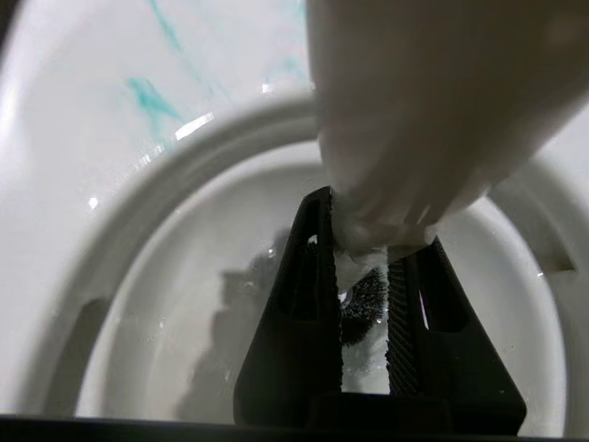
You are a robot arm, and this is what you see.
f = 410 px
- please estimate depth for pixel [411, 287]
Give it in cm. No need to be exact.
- 9 cm
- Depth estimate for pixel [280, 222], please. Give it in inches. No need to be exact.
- 12 in
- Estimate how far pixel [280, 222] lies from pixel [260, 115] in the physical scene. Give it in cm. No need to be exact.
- 12 cm
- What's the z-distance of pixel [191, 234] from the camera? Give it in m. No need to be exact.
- 0.26 m
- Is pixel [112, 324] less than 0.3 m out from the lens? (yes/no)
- yes
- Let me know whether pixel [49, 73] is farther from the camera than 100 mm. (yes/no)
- yes
